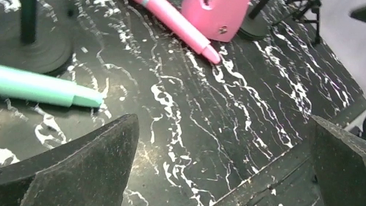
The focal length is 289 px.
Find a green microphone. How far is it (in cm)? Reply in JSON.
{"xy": [44, 90], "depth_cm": 34.2}
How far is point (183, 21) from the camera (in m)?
0.524
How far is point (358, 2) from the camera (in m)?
0.772
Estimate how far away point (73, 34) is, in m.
0.434
